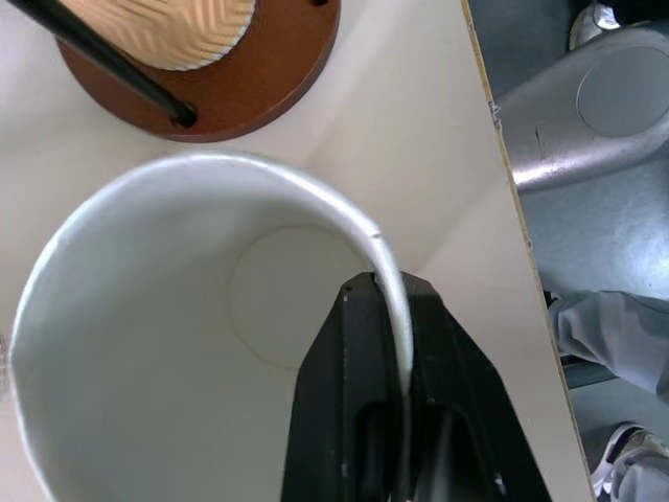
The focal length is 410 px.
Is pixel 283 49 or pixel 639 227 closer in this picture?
pixel 283 49

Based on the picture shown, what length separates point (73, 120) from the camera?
0.534 feet

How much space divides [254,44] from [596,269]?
86.6 cm

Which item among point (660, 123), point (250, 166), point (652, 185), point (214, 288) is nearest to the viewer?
point (250, 166)

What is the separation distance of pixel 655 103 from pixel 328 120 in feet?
0.788

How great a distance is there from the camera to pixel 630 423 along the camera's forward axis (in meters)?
0.788

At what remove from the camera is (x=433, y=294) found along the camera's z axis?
2.85 inches

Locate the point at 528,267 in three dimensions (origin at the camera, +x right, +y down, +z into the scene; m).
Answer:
(0.072, 0.005, 0.153)

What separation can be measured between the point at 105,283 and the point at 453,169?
0.122 m

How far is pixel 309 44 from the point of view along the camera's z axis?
15.4 centimetres

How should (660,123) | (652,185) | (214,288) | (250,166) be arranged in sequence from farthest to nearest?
(652,185) > (660,123) > (214,288) > (250,166)

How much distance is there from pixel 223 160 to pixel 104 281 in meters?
0.038

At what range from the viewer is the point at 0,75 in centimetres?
16.3

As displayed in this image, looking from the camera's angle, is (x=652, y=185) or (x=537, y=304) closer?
(x=537, y=304)

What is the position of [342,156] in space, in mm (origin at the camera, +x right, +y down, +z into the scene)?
(3, -37, 158)

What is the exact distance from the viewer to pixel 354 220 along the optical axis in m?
0.068

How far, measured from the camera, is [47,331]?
7.4 centimetres

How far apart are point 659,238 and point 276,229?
91.6 cm

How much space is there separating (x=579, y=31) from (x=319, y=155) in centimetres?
81.4

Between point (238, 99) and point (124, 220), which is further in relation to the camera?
point (238, 99)

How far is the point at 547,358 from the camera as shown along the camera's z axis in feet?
0.501

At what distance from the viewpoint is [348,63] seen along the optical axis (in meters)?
0.158

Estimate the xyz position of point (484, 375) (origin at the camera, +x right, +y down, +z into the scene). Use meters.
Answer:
(0.023, 0.019, 0.062)
